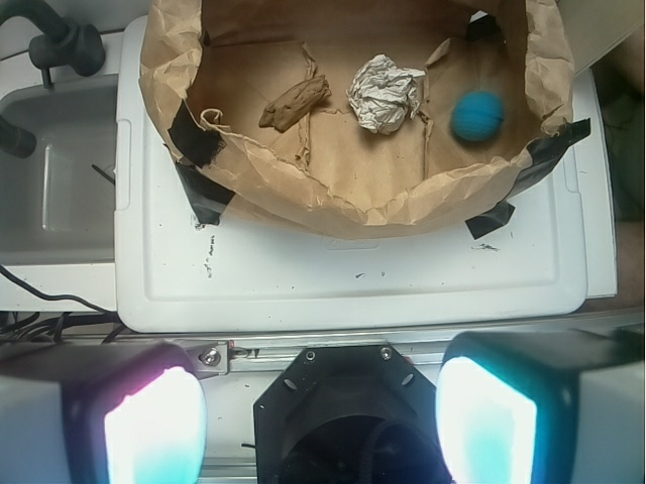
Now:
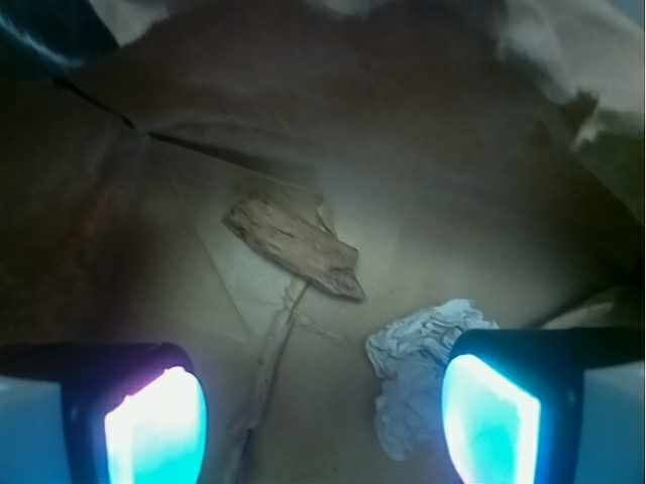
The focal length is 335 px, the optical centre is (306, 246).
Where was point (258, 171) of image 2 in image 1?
[269, 47]
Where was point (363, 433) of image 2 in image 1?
[361, 151]
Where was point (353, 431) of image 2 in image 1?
[356, 152]
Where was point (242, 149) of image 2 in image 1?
[258, 38]
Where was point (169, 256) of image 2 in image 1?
[238, 99]
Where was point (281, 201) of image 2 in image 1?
[284, 56]
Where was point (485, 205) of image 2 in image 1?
[382, 27]
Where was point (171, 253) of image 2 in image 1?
[238, 97]
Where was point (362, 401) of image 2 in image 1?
[356, 137]
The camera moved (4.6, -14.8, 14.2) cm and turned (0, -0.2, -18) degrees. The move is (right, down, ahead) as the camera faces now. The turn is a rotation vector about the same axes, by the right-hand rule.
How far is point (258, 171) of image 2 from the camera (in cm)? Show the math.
Match in image 1: (269, 47)
Lens distortion: too large to triangulate
Estimated depth: about 15.2 cm
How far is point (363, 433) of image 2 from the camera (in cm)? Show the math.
Match in image 1: (361, 151)
Lens distortion: small
Without the rotation = (361, 151) rotated by (0, 0.2, 18) degrees = (389, 173)
Shift in y = 173 - 433 = -260 px
Pixels from centre = 173 - 246 = -73 px
Depth = (focal length * move down - pixels from centre * move ahead) / shift = (335 * (-14.8) - (-73) * 14.2) / (-260) = (-4958 - (-1036.6)) / (-260) = -3921.4 / (-260) = 15.1 cm
